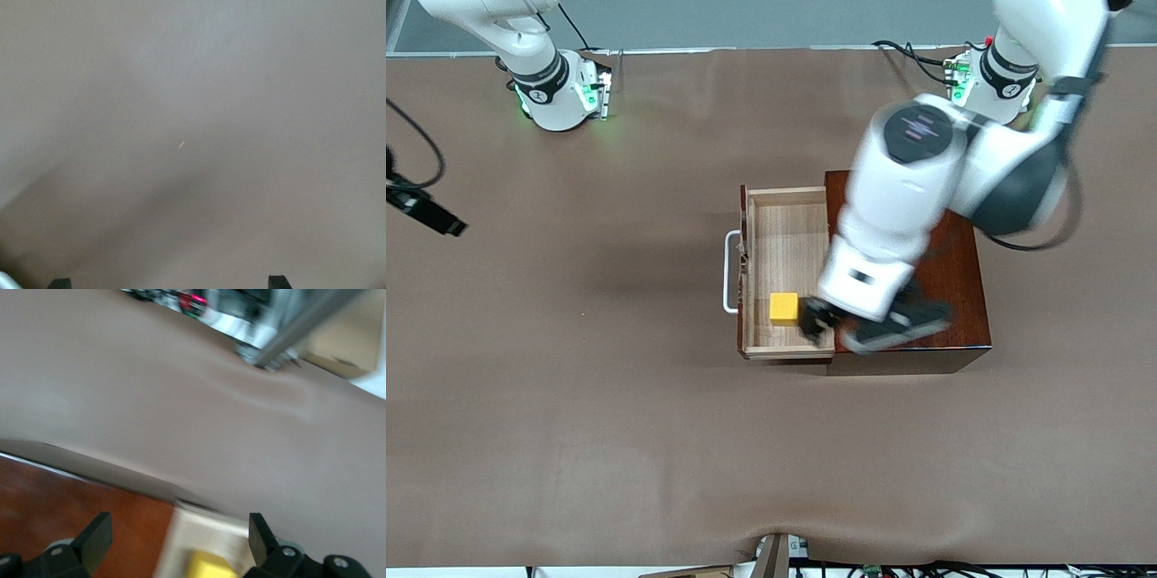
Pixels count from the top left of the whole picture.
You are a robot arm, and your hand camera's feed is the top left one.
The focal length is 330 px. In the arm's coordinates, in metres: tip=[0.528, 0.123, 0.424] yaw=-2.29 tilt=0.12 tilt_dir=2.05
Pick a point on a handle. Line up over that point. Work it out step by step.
Handle: pixel (2, 283)
Spot straight below the gripper: (194, 140)
Offset right in the picture: about -0.283 m
Offset up in the picture: about -0.185 m
Picture right, in the arm's axes = (cos(yaw), sin(yaw)) = (cos(-2.29), sin(-2.29)) = (-0.659, -0.752)
Picture up, in the arm's axes = (-sin(yaw), cos(yaw)) = (0.752, -0.659)
Move = offset right * picture right + offset up * picture up = -0.283 * (-0.659, -0.752) + (-0.185) * (0.752, -0.659) = (0.047, 0.335) m
Goal = tip + move = (0.528, 0.123) + (0.047, 0.335) = (0.575, 0.458) m
Length of the move = sqrt(0.047^2 + 0.335^2) = 0.338 m
Lined up to begin with (within 0.02 m)? 0.338 >= 0.02, so no
